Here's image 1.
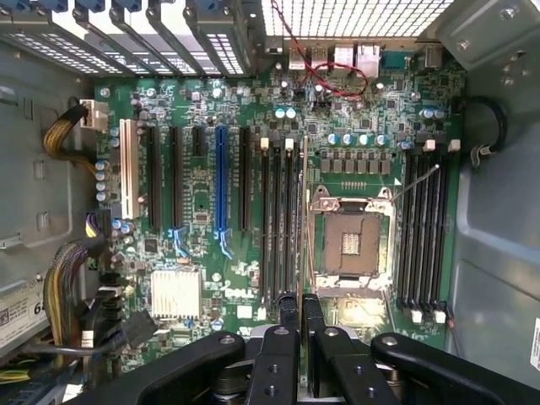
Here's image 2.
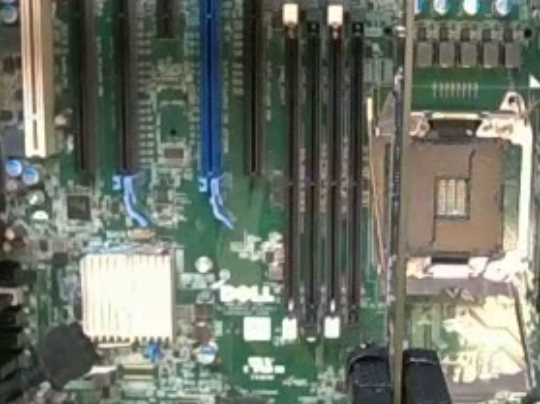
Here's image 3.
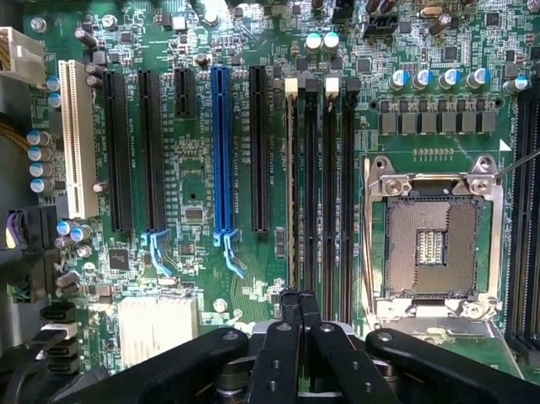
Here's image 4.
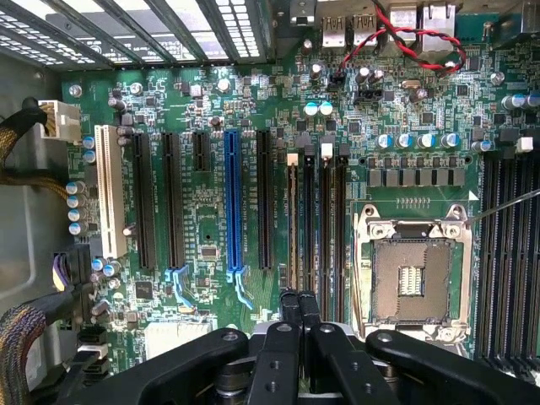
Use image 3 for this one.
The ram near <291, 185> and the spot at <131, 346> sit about 0.134 m from each other.
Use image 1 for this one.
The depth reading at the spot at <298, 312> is 0.139 m.
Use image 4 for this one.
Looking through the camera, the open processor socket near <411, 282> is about 0.219 m away.
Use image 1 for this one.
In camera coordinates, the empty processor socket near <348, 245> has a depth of 0.296 m.
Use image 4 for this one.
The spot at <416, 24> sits 0.177 m from the camera.
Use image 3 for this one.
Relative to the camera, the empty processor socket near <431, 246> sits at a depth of 0.186 m.
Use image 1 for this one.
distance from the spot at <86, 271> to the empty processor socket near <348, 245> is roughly 0.240 m
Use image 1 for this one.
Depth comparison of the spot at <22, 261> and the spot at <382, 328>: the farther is the spot at <382, 328>.
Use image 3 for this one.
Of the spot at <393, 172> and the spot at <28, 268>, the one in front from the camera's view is the spot at <28, 268>.
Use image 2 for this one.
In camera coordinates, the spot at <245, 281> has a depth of 0.383 m.
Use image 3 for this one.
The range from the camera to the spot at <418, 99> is 0.179 m.
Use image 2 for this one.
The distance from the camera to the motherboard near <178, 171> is 0.376 m.
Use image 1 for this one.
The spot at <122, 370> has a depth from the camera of 0.323 m.
